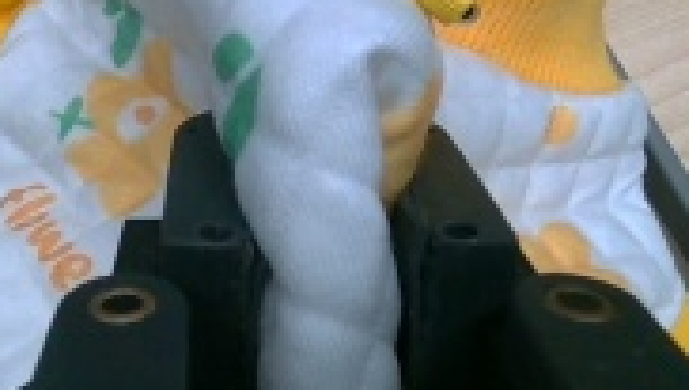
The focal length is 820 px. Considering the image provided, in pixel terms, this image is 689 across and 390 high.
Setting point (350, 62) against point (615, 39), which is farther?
point (615, 39)

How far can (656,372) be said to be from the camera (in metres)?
0.07

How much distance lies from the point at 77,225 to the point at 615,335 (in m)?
0.07

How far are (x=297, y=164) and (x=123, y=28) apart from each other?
6.5cm

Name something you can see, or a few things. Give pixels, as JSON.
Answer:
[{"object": "garment", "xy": [176, 54]}]

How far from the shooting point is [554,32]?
128 mm

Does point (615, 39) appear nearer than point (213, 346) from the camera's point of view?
No

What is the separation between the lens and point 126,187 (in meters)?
0.12

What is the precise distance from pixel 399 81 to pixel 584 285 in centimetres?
2.5

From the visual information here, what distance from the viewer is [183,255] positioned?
2.99 inches

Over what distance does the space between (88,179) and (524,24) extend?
0.07 meters

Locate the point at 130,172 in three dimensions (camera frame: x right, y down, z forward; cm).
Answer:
(-3.2, -0.3, 12.0)

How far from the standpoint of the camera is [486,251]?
0.08 metres

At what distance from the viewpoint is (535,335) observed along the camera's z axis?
0.07 metres

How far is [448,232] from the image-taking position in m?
0.08

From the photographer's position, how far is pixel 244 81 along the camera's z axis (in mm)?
81

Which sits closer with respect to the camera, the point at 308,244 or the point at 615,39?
the point at 308,244

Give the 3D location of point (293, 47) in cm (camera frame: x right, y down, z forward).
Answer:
(-0.5, -1.4, 7.8)
